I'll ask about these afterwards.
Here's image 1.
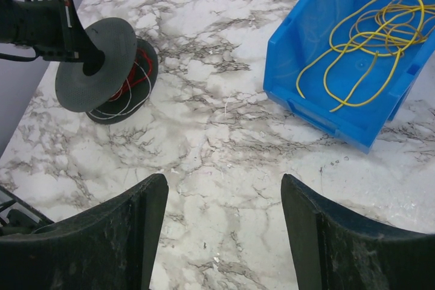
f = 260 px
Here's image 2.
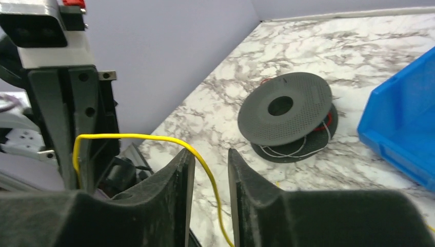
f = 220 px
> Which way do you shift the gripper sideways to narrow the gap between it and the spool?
Right
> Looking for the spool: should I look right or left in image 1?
Left
